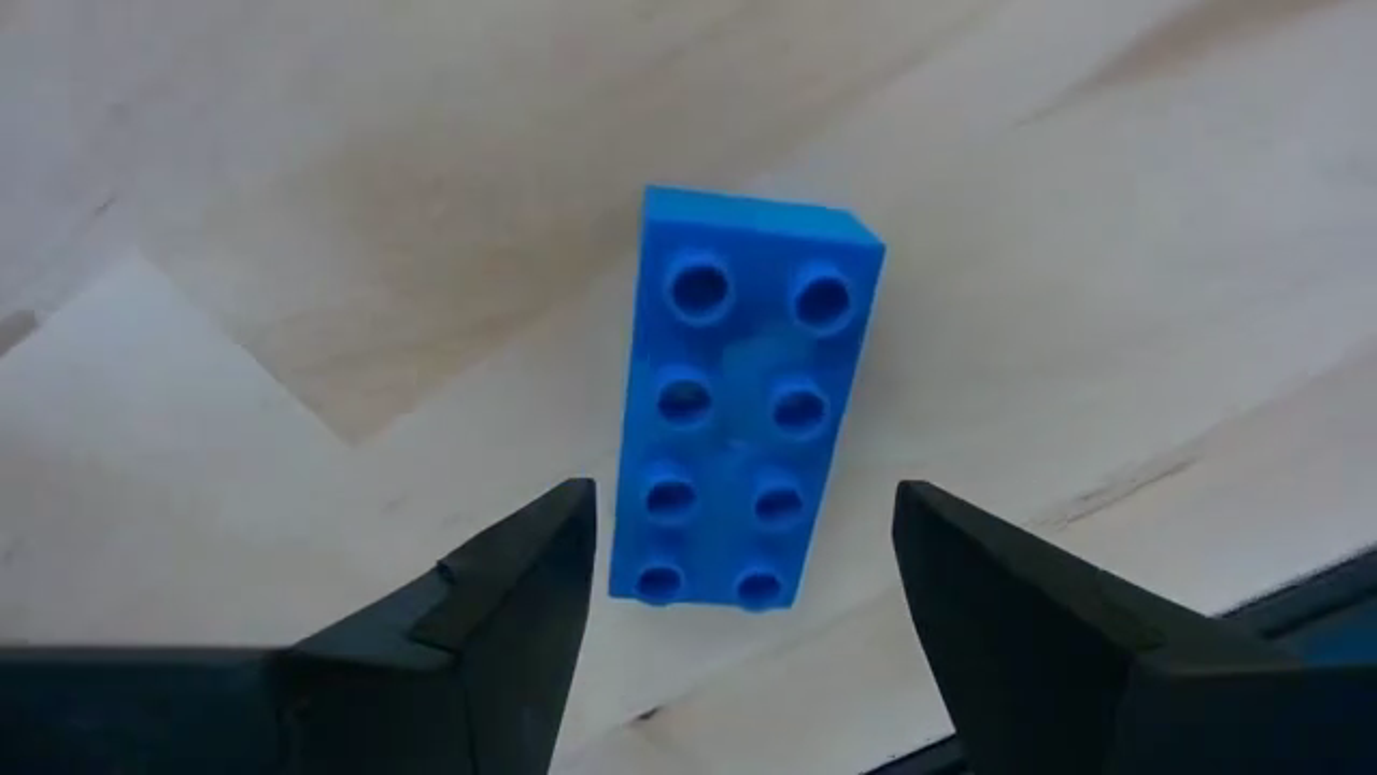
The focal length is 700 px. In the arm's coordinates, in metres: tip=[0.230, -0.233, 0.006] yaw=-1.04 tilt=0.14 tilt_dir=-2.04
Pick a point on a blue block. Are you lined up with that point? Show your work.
Blue block: at (743, 399)
Where the gripper would land: (757, 515)
Offset right in the picture ≈ -0.003 m
Offset up in the picture ≈ 0.022 m
Picture right, in the arm's axes = (cos(yaw), sin(yaw)) = (cos(-1.04), sin(-1.04)) = (0.506, -0.862)
Picture up, in the arm's axes = (-sin(yaw), cos(yaw)) = (0.862, 0.506)
Move = offset right · picture right + offset up · picture up = -0.003 · (0.506, -0.862) + 0.022 · (0.862, 0.506) = (0.017, 0.014) m
New position = tip + move = (0.230, -0.233) + (0.017, 0.014) = (0.247, -0.219) m
Length of the move = √(0.017² + 0.014²) = 0.022 m
Lined up (within 0.02 m)? 0.022 ≥ 0.02, so no
